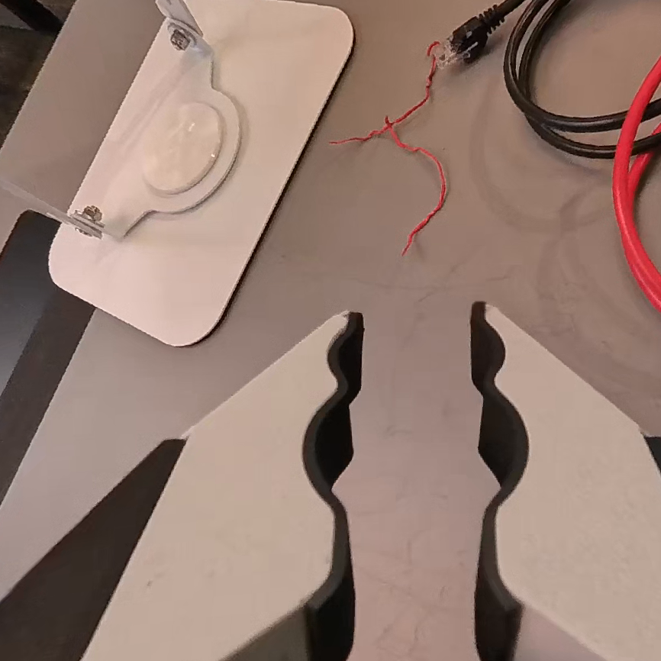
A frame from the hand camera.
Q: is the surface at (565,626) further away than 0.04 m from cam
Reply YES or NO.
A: YES.
